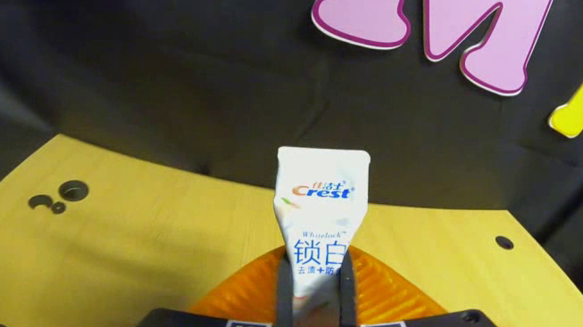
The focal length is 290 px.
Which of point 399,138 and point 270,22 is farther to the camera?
point 399,138

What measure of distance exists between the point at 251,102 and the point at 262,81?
0.037 metres

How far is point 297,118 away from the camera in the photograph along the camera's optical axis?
1.217 feet

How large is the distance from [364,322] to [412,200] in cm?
44.9

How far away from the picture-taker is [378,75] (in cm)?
32.3

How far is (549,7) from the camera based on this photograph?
0.712ft

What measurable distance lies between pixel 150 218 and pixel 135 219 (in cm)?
2.1

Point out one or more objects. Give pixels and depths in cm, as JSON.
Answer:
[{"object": "white toothpaste tube", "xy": [320, 216], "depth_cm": 12.2}, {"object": "wooden desktop", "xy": [125, 251], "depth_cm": 27.3}]

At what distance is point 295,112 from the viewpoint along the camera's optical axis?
36.5cm

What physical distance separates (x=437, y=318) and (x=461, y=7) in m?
0.359

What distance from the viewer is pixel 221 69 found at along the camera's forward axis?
1.055ft

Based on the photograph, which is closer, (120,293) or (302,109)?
(120,293)

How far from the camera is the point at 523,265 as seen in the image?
1.210 feet

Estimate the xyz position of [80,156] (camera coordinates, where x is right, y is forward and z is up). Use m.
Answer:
(-0.344, 0.374, -0.003)

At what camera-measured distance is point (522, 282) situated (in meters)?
0.331

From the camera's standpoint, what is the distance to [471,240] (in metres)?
0.425

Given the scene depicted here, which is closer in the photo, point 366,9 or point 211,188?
point 366,9

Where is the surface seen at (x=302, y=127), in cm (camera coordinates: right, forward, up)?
(1.4, 38.2, 5.4)
